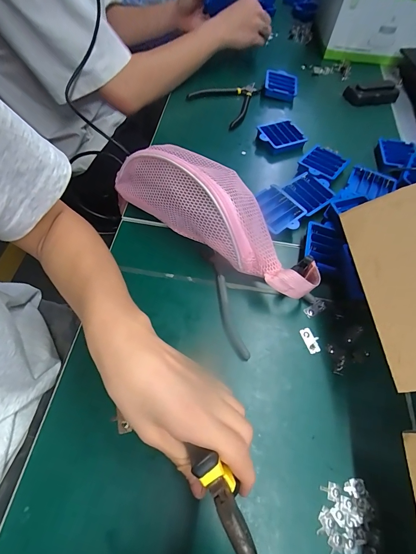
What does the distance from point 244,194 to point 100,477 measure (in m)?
0.327

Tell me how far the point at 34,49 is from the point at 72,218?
312mm

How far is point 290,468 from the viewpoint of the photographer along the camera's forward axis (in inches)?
11.16

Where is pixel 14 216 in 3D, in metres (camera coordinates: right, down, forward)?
(-0.191, -0.060, 0.296)

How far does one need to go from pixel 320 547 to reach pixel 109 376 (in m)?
0.232

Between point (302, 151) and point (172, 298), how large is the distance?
35.9cm

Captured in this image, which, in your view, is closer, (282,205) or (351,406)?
(351,406)

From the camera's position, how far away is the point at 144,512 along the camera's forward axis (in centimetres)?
25.9

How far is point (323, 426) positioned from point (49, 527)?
262 millimetres

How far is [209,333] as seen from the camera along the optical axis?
34.5 cm

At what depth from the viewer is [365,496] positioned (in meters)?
0.275

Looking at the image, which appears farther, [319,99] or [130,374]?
[319,99]

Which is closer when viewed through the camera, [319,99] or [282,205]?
[282,205]

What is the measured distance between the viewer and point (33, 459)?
269mm

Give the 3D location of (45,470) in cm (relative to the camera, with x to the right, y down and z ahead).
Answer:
(-14.4, 17.2, 26.6)

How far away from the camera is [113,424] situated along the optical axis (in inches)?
11.46

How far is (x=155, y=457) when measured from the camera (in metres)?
0.282

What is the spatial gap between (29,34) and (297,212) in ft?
1.570

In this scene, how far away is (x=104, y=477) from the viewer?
0.268 meters

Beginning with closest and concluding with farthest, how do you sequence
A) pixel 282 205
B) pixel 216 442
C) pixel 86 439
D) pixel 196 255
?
pixel 216 442 → pixel 86 439 → pixel 196 255 → pixel 282 205

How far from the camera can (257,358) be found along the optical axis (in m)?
0.333

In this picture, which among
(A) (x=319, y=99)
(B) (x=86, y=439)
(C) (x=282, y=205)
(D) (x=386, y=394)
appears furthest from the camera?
(A) (x=319, y=99)

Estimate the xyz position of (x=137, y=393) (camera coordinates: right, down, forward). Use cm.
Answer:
(-5.2, 8.6, 22.1)
